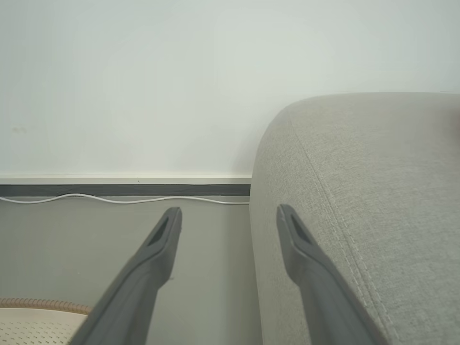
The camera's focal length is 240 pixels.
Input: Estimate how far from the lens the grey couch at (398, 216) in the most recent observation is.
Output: 165 mm.
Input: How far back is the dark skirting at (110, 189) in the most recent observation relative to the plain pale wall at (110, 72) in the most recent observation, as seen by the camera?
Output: 186 mm.
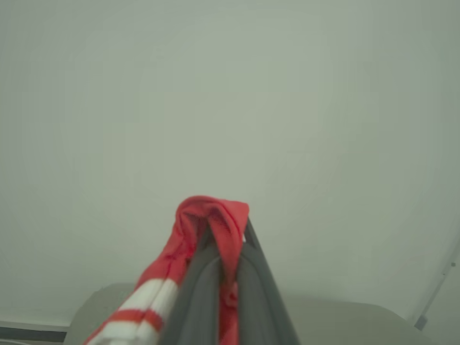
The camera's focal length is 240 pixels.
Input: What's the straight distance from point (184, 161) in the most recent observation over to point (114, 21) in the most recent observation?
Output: 363 mm.
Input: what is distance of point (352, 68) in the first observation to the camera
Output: 510 mm.
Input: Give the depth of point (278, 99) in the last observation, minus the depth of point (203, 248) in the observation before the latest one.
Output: 109 mm.
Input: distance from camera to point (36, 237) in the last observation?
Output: 606 mm.
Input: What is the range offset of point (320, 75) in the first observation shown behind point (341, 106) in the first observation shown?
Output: 192 mm.
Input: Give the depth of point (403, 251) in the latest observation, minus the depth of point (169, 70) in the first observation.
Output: 340 mm.
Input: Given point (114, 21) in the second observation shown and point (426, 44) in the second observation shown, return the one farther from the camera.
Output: Point (426, 44) in the second observation shown.
